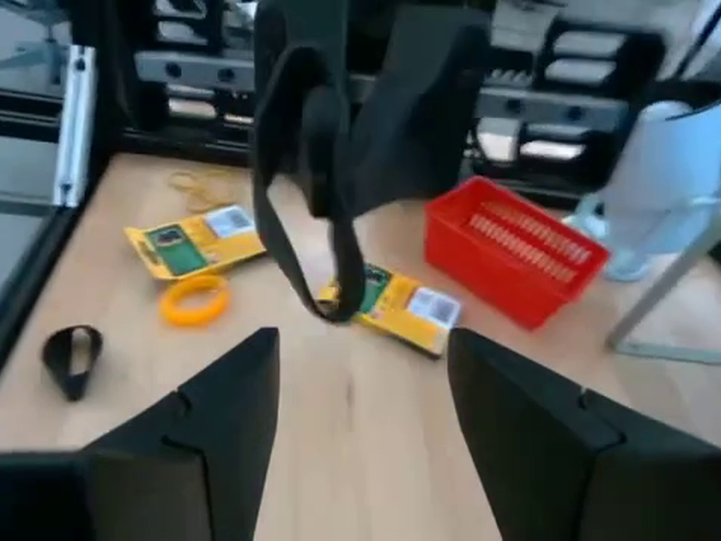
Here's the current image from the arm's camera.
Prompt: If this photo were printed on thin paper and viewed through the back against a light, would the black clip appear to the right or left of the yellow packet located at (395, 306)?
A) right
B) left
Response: A

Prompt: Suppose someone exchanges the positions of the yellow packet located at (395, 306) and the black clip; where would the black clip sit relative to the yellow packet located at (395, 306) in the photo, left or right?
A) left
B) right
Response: B

